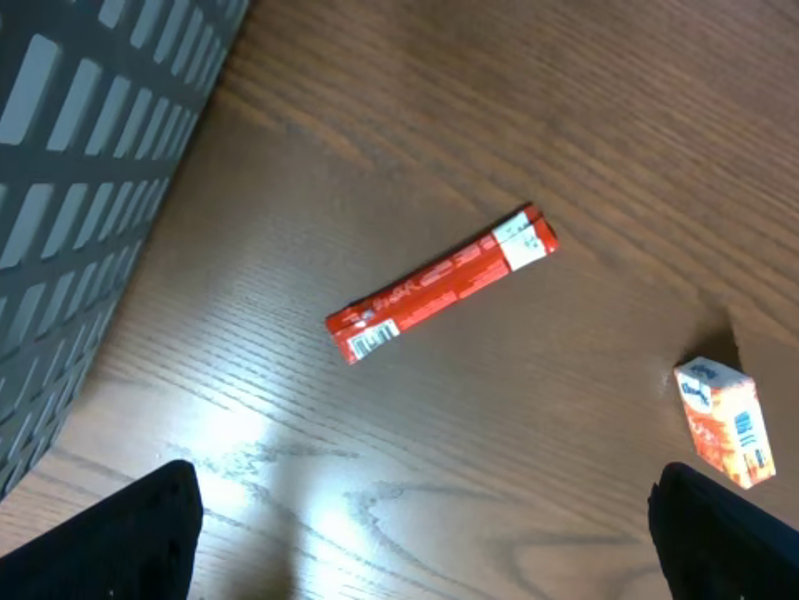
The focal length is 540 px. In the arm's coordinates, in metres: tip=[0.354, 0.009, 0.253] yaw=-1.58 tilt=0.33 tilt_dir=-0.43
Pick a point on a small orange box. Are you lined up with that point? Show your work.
Small orange box: pixel (719, 394)
Spot straight below the gripper: (363, 289)
Error right in the image ≈ 0.223 m
Error up in the image ≈ -0.060 m
Image right, in the arm's axes = (cos(yaw), sin(yaw)) = (cos(-1.58), sin(-1.58)) = (-0.009, -1.000)
Image up, in the arm's axes = (-sin(yaw), cos(yaw)) = (1.000, -0.009)
Move = error right * image right + error up * image up = 0.223 * (-0.009, -1.000) + (-0.060) * (1.000, -0.009) = (-0.062, -0.222) m
New position = tip + move = (0.354, 0.009) + (-0.062, -0.222) = (0.292, -0.213) m
Length of the move = sqrt((-0.062)^2 + (-0.222)^2) = 0.230 m
Lined up (within 0.02 m)? 0.230 >= 0.02, so no
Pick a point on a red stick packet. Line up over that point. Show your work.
Red stick packet: pixel (520, 240)
Spot straight below the gripper: (363, 289)
Error right in the image ≈ 0.102 m
Error up in the image ≈ 0.033 m
Image right, in the arm's axes = (cos(yaw), sin(yaw)) = (cos(-1.58), sin(-1.58)) = (-0.009, -1.000)
Image up, in the arm's axes = (-sin(yaw), cos(yaw)) = (1.000, -0.009)
Move = error right * image right + error up * image up = 0.102 * (-0.009, -1.000) + 0.033 * (1.000, -0.009) = (0.032, -0.102) m
New position = tip + move = (0.354, 0.009) + (0.032, -0.102) = (0.386, -0.093) m
Length of the move = sqrt(0.032^2 + (-0.102)^2) = 0.107 m
Lined up before moving (within 0.02 m)? 0.107 >= 0.02, so no
